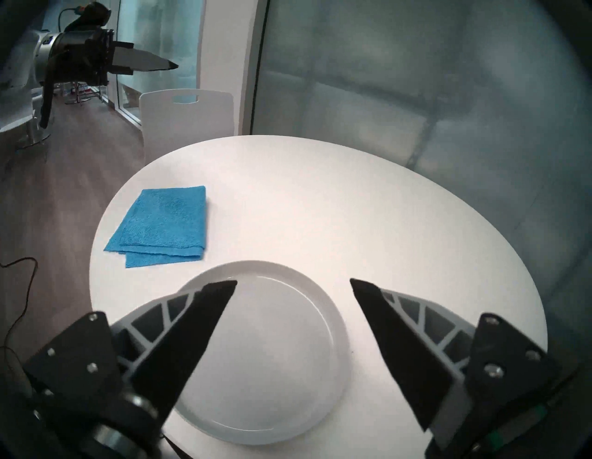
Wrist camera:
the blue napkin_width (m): 0.126
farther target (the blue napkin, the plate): blue napkin
